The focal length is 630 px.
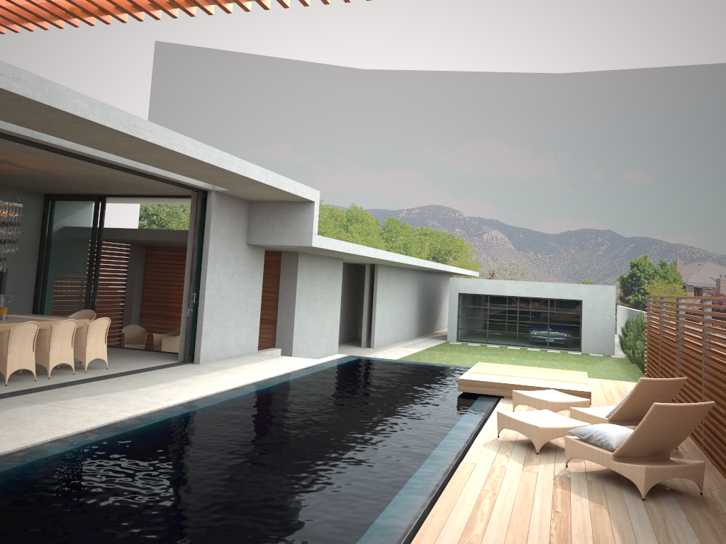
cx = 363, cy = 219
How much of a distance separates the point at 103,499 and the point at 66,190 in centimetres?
1015

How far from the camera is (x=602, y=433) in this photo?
19.2ft

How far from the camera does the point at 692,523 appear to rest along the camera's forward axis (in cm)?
478

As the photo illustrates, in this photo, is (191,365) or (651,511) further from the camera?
(191,365)

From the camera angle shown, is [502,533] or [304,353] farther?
[304,353]

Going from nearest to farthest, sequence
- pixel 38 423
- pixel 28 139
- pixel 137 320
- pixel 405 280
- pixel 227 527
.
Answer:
pixel 227 527
pixel 38 423
pixel 28 139
pixel 137 320
pixel 405 280

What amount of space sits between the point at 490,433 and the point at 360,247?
8.64 meters

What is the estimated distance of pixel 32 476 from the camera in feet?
16.5

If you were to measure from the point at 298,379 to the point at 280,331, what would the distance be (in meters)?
5.20

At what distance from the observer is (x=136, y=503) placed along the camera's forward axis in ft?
15.0

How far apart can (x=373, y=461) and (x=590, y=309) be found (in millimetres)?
21742

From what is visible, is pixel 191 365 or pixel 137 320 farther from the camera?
pixel 137 320

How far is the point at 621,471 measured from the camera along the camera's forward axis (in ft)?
18.0

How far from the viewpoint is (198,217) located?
1182cm

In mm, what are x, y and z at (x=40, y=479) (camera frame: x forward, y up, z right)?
(4956, -2062, -2555)

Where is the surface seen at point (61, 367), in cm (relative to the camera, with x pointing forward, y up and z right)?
(1019, -242, -491)

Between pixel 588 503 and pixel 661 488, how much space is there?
0.97m

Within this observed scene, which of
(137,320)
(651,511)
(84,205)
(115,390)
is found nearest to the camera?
(651,511)

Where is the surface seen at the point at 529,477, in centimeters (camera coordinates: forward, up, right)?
(572, -236, 152)

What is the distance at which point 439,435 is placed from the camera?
718 cm

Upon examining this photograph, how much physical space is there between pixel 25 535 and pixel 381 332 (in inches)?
764

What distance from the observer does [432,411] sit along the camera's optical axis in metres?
8.49

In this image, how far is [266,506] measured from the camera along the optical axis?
4.67 metres
